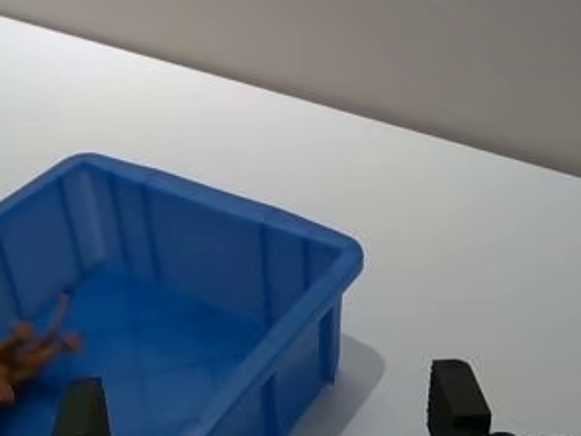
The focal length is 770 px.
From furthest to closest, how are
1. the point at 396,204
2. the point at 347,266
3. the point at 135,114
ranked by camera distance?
the point at 135,114, the point at 396,204, the point at 347,266

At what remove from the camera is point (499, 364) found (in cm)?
38.8

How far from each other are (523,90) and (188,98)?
0.259m

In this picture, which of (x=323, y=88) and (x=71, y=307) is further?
(x=323, y=88)

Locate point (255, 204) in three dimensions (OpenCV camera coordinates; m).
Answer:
(-0.018, -0.007, 0.377)

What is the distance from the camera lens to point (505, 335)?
40.4 centimetres

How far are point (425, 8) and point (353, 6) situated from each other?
5.7 centimetres

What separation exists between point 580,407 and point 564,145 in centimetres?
21.3

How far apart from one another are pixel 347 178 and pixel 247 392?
0.862ft

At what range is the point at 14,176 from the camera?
54.0cm

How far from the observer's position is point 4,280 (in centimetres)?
38.9

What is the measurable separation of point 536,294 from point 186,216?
0.640 ft

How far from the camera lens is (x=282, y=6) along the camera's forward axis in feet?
1.954

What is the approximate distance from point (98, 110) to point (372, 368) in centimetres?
33.9

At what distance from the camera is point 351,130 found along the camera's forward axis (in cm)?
57.8

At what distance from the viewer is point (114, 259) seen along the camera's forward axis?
1.452 ft

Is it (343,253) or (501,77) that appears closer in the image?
(343,253)

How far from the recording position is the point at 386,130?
576mm

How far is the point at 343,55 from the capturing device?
58.7 cm

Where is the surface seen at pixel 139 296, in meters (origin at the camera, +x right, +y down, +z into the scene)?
(-0.084, 0.043, 0.425)

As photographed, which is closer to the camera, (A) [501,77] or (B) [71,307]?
(B) [71,307]

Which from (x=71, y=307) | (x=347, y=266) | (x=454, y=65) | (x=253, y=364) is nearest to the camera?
(x=253, y=364)

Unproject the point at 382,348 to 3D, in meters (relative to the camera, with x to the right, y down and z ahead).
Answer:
(0.046, 0.066, 0.397)
